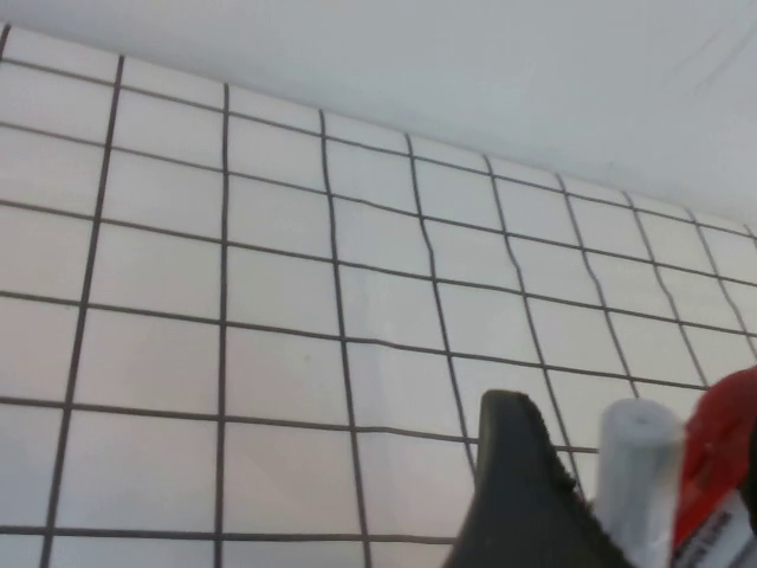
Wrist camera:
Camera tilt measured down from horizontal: 44°
